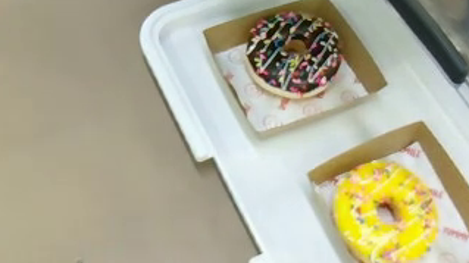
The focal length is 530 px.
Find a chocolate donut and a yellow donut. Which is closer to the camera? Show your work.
Chocolate donut: pixel (294, 56), depth ≈ 50.5 cm
Yellow donut: pixel (378, 184), depth ≈ 43.5 cm
Comparison: 43.5 < 50.5
Closer: yellow donut
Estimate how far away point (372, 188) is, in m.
0.433
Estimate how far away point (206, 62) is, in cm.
52.9
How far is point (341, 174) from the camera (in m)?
0.467
